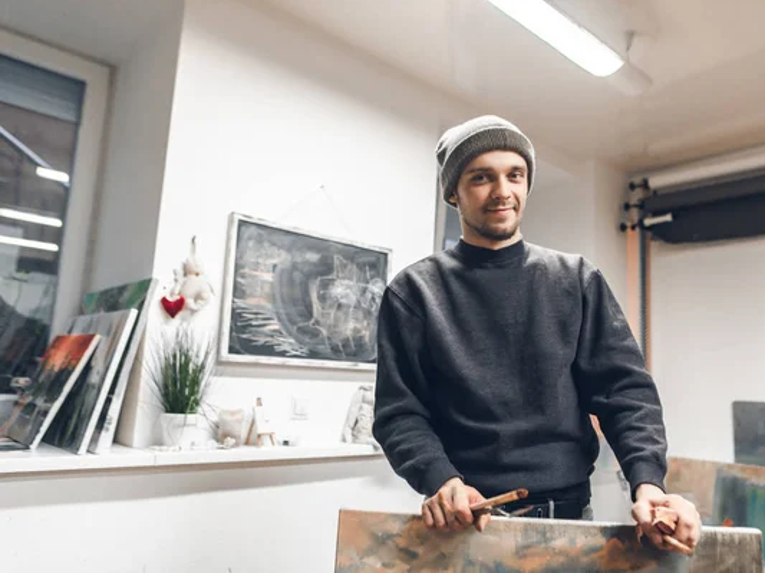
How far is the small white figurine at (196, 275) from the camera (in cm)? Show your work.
Edge pixels: (190, 240), (209, 303)
Physical size ≈ 19.0 cm
Size in pixels = √((209 - 190)² + (303 - 240)²) = 66 px
Focal length ≈ 590 px
Depth = focal length × physical size / size in pixels = 590 × 19.0 / 66 = 169.8 cm
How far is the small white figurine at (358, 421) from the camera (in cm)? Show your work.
Edge pixels: (371, 384), (377, 450)
Physical size ≈ 22.4 cm
Size in pixels = √((377 - 371)² + (450 - 384)²) = 66 px
Depth = focal length × physical size / size in pixels = 590 × 22.4 / 66 = 200.2 cm
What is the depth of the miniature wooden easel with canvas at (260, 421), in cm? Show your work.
Edge pixels: (260, 396), (260, 446)
Physical size ≈ 14.7 cm
Size in pixels = 446 - 396 = 50 px
Depth = focal length × physical size / size in pixels = 590 × 14.7 / 50 = 173.5 cm
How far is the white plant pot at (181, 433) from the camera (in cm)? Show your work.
Edge pixels: (159, 431), (208, 431)
Physical size ≈ 13.1 cm
Size in pixels = 208 - 159 = 49 px
Depth = focal length × physical size / size in pixels = 590 × 13.1 / 49 = 157.7 cm
